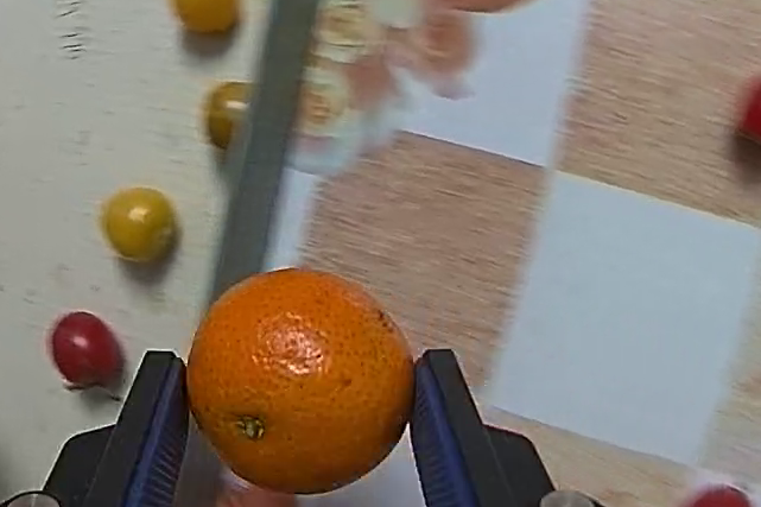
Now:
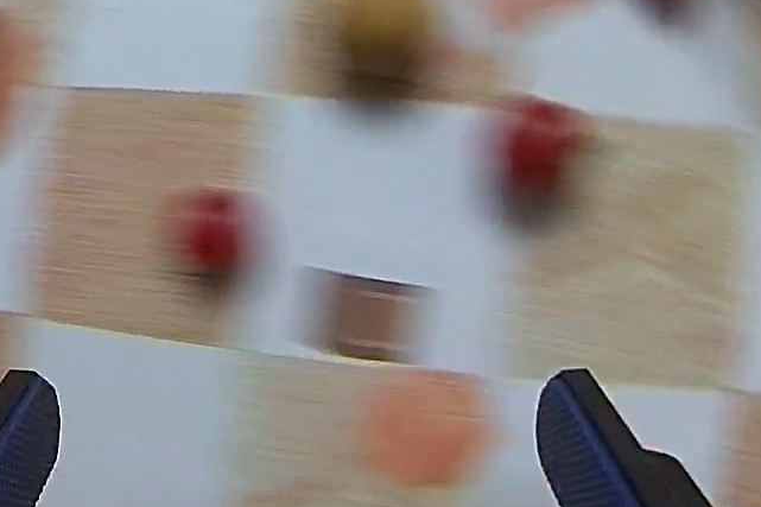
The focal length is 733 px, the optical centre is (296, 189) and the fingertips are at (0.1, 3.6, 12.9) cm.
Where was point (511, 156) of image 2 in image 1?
out of view
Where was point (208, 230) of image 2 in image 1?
out of view
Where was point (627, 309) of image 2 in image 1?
out of view
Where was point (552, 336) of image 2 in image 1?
out of view
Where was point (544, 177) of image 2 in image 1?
out of view
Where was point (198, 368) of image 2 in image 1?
[731, 243]
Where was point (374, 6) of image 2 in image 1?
out of view
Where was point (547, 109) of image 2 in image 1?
out of view
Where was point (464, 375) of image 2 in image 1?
out of view
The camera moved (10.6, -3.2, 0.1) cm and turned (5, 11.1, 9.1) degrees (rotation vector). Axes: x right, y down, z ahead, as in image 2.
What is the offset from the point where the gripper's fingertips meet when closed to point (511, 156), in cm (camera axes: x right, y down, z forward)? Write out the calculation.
In image 1: out of view, so can't triangulate
Depth ~ 15.7 cm
Right of the camera = (x - centre x) * depth / focal length = (511 - 296) * 15.7 / 733 = 4.6 cm
Down from the camera = (y - centre y) * depth / focal length = (156 - 189) * 15.7 / 733 = -0.7 cm
Offset = (right, down, depth) - fingertips = (4.6, -0.7, 15.7) - (0.1, 3.6, 12.9) = (4.5, -4.3, 2.8) cm
Between the fingers? no
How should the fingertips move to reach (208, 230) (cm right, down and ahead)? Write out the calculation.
In image 1: out of view, so can't triangulate
Depth ~ 17.1 cm
Right of the camera = (x - centre x) * depth / focal length = (208 - 296) * 17.1 / 733 = -2.1 cm
Down from the camera = (y - centre y) * depth / focal length = (230 - 189) * 17.1 / 733 = 1.0 cm
Offset = (right, down, depth) - fingertips = (-2.1, 1.0, 17.1) - (0.1, 3.6, 12.9) = (-2.2, -2.6, 4.2) cm
Between the fingers? no
